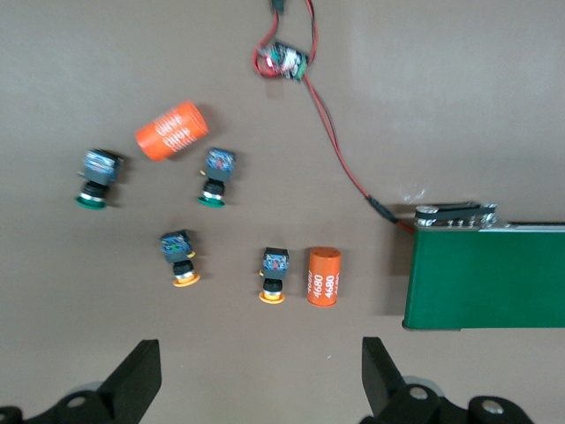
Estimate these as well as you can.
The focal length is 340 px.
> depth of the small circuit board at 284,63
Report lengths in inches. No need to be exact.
around 17 in
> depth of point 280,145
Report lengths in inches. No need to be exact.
around 19 in
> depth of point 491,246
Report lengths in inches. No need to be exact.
around 18 in
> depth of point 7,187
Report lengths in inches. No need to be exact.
around 19 in
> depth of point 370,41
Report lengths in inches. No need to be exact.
around 17 in
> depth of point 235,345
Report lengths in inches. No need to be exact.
around 22 in
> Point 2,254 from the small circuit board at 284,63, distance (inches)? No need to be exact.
around 20 in
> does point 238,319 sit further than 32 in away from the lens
no
